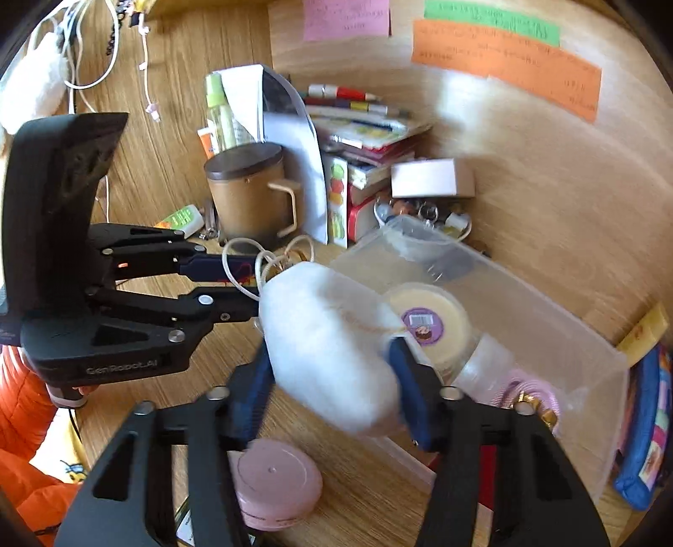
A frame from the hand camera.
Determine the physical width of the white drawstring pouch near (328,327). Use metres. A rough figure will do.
approx. 0.05 metres
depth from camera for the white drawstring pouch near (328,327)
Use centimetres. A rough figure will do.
approx. 9 centimetres
